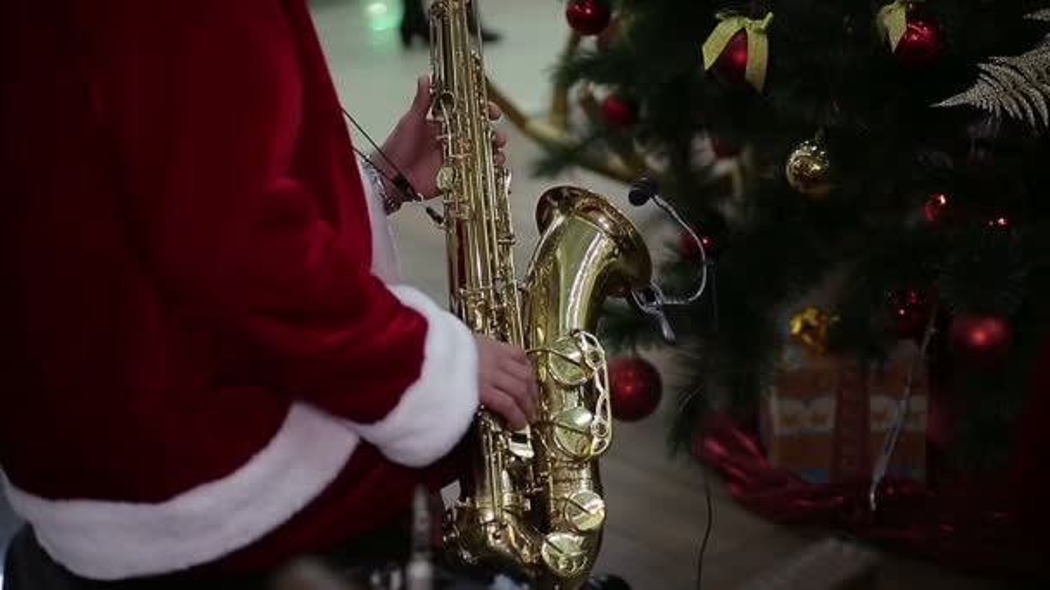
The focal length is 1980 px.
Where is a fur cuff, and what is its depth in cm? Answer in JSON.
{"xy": [430, 392], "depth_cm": 193.0}
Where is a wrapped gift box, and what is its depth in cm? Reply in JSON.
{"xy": [843, 416], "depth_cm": 305.6}
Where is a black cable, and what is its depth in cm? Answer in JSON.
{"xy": [396, 168], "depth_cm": 227.8}
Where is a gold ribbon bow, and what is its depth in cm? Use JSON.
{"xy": [753, 43], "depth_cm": 260.0}
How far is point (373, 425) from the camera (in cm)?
191.7
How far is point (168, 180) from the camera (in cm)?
178.6
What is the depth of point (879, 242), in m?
2.786
